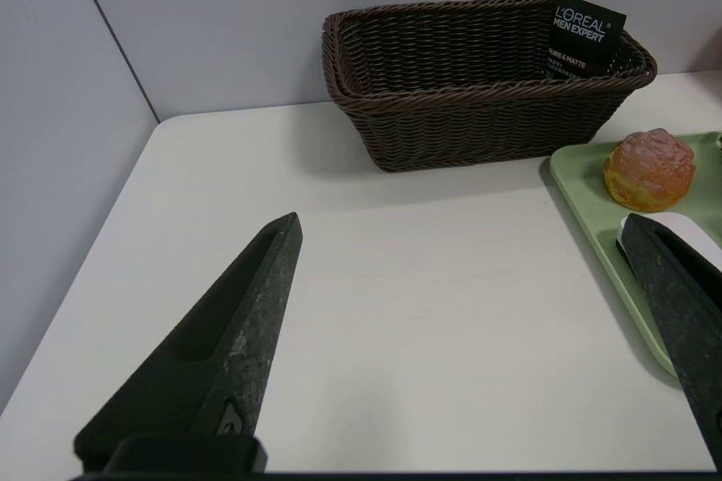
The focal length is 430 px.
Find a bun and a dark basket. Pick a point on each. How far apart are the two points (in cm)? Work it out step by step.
Bun: pixel (648, 169), depth ≈ 35.9 cm
Dark basket: pixel (443, 92), depth ≈ 35.1 cm
Difference in the image plane ≈ 18.3 cm
Depth difference = 35.9 − 35.1 = 0.8 cm
Straight-line distance = √(difference in the image plane² + depth difference²) = √(18.3² + 0.8²) = 18.3 cm
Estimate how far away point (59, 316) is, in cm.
32.5
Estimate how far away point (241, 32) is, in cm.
47.4
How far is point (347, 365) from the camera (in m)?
0.293
